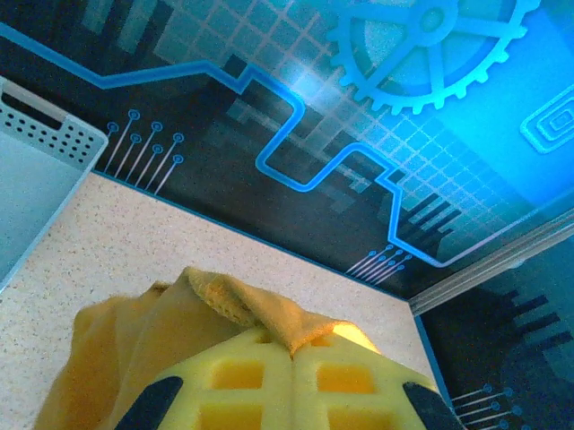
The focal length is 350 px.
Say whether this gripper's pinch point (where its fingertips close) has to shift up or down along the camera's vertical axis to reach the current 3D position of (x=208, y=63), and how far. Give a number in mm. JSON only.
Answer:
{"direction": "up", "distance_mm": 246}

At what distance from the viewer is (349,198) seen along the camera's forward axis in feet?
2.306

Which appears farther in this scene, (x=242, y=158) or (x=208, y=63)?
(x=242, y=158)

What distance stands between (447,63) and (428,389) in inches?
22.31

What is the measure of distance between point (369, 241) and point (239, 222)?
304 millimetres

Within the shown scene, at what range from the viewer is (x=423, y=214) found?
75.5cm

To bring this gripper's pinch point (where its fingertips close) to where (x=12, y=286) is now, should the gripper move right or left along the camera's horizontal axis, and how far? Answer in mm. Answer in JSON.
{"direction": "left", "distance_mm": 323}

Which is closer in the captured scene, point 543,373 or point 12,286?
point 12,286

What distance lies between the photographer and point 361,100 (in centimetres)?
55.0

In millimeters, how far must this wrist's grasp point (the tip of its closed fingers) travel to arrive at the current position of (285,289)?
617

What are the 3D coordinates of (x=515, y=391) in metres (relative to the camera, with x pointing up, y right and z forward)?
(-0.387, 0.498, 0.753)

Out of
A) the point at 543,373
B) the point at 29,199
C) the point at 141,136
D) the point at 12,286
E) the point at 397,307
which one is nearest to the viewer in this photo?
the point at 12,286

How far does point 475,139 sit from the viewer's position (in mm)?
622

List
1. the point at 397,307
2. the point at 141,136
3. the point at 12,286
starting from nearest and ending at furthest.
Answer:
1. the point at 12,286
2. the point at 141,136
3. the point at 397,307

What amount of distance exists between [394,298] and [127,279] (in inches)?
27.67

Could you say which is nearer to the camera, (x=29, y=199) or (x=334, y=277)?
(x=29, y=199)

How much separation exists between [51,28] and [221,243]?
408mm

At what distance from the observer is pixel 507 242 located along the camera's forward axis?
0.854m

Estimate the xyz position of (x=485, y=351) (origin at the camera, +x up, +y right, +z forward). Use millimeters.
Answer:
(-330, 479, 832)

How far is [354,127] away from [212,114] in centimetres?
23.4

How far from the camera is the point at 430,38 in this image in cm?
48.9

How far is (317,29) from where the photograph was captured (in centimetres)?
46.7

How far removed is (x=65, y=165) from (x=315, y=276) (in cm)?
52.5

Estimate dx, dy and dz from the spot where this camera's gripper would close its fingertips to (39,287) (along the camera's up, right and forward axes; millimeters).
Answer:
(-54, -304, 328)

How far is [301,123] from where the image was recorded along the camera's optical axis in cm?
56.9

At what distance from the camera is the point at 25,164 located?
49.8 centimetres

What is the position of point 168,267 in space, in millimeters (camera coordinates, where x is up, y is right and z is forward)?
(-84, -189, 556)
